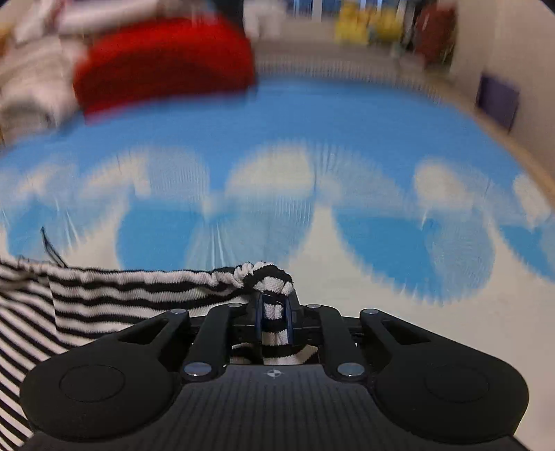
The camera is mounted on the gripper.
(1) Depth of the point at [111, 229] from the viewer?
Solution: about 31.5 cm
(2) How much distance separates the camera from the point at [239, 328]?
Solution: about 8.9 cm
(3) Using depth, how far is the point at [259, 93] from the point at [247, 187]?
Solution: about 48.1 cm
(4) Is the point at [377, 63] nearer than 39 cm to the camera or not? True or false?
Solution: false
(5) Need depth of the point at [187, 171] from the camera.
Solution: about 41.1 cm
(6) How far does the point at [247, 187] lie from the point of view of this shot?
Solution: about 37.8 cm
